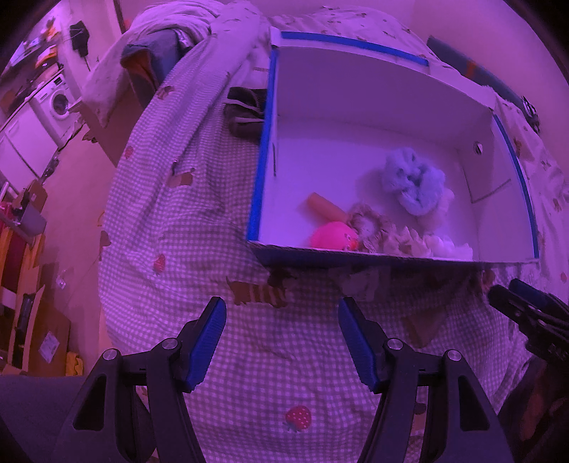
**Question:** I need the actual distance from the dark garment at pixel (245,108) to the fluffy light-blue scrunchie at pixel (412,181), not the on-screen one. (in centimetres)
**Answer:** Around 28.9 cm

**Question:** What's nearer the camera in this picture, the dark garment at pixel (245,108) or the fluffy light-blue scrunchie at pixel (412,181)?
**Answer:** The fluffy light-blue scrunchie

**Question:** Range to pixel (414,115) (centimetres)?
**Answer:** Around 24.0 cm

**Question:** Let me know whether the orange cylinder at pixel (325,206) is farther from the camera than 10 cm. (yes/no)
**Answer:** Yes

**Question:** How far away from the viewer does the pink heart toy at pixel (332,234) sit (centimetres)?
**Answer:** Around 20.6 cm

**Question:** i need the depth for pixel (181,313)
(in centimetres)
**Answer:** Around 20.6 cm

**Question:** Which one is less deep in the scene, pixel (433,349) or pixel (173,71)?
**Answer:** Pixel (433,349)

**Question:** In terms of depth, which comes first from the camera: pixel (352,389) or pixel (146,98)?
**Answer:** Pixel (352,389)

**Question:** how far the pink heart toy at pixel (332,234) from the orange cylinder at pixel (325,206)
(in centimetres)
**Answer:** Around 4.6 cm

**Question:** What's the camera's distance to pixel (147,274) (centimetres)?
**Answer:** Around 22.6 cm

